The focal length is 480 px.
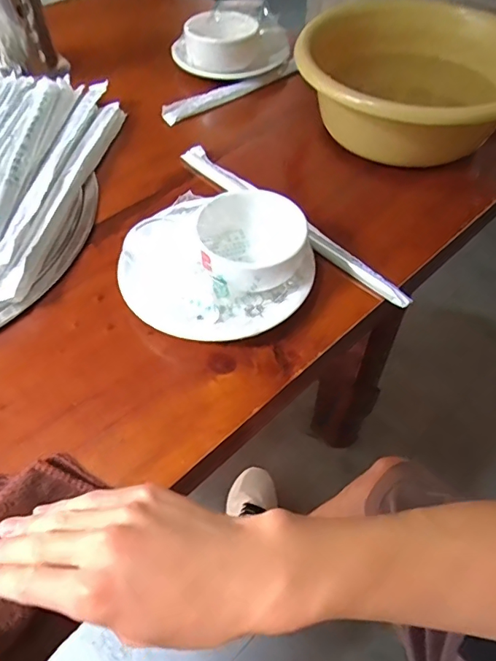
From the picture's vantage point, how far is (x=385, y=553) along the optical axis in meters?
0.265

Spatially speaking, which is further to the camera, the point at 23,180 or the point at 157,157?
the point at 157,157

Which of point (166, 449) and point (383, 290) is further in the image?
point (383, 290)

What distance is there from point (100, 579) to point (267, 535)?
8.6 cm

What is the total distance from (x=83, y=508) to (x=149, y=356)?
133 mm

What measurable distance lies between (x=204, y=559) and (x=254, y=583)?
28 mm

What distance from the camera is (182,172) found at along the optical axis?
52.5 cm

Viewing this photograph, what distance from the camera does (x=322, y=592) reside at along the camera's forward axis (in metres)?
0.250

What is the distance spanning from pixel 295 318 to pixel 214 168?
210 millimetres

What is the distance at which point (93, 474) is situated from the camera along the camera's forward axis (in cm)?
32.5

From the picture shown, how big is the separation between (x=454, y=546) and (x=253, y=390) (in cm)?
16.3

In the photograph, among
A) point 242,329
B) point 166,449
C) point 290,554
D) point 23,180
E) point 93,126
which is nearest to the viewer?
point 290,554

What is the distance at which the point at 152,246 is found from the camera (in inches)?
15.46

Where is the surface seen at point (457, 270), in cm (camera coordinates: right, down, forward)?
(58.4, -16.8, 134.3)

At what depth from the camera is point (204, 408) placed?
0.354 meters

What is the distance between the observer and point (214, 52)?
58.8cm

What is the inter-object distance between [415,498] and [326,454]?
0.521 m

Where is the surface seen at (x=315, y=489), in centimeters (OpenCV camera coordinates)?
(14.6, 34.5, 104.3)

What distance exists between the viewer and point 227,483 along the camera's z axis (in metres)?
1.064

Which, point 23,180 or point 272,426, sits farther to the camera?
point 272,426

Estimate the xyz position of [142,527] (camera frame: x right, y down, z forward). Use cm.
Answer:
(-5.5, 10.2, 25.0)

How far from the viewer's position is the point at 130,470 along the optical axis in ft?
1.067

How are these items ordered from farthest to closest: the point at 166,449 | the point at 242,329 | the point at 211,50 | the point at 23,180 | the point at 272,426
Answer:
the point at 272,426 > the point at 211,50 > the point at 23,180 > the point at 242,329 > the point at 166,449
